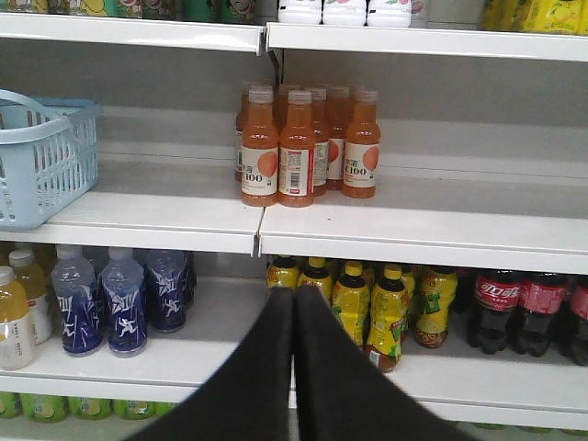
### From the point at <418, 386>, how far is the point at <477, 154> (centimetres)? Tell me briefly.
roughly 49.6 centimeters

### In this picture, how far from the camera is the point at <455, 90> (centimetres)? Answer in a sentence.
It's 94.4 centimeters away.

### I need to know if the point at <407, 243> is closer than 160 centimeters to the camera. Answer yes or no.
yes

